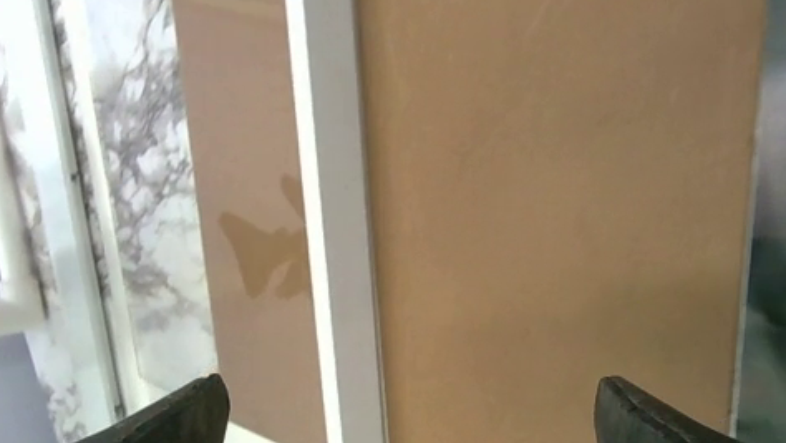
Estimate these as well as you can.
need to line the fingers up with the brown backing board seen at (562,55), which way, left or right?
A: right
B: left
A: right
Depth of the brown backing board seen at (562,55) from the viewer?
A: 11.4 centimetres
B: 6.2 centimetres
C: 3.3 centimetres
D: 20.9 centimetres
D: 20.9 centimetres
